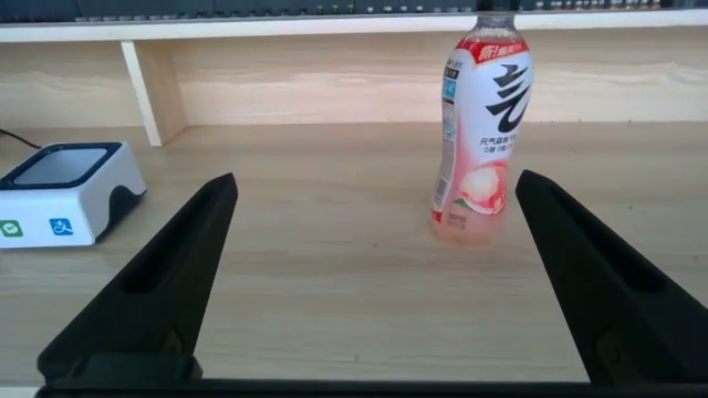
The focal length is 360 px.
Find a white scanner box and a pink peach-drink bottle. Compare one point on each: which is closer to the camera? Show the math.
White scanner box: pixel (64, 194), depth ≈ 32.0 cm
Pink peach-drink bottle: pixel (479, 126), depth ≈ 27.6 cm
Compare the depths: 27.6 < 32.0
Closer: pink peach-drink bottle
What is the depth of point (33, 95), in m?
0.640
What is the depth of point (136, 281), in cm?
7.8
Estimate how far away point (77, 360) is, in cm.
6.1
